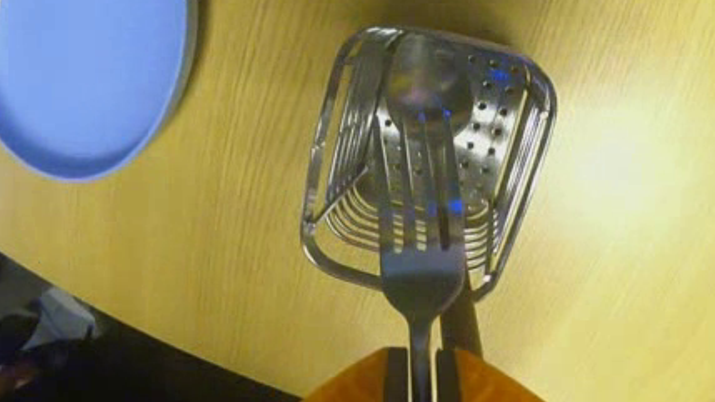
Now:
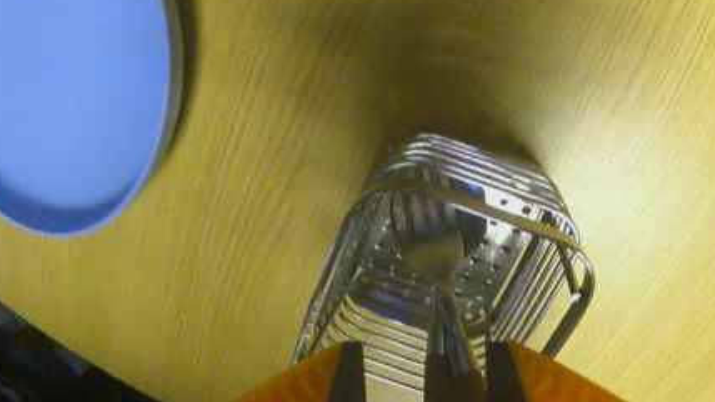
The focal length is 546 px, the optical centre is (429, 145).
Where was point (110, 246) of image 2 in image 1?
[135, 183]
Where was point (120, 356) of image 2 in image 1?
[151, 306]
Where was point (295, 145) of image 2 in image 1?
[299, 65]
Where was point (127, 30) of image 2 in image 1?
out of view
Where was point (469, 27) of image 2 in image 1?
out of view
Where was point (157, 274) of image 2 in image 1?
[182, 210]
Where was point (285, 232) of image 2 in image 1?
[297, 148]
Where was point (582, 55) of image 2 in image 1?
out of view
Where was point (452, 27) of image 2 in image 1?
out of view
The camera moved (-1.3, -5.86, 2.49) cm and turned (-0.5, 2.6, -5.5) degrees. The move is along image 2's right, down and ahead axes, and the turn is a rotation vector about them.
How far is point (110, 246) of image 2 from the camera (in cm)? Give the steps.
Same point in image 1: (135, 183)
Lens distortion: too large to triangulate
Depth by eye ~ 28.9 cm
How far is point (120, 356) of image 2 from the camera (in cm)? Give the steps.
Same point in image 1: (151, 306)
Lens distortion: too large to triangulate
Depth by eye ~ 31.4 cm
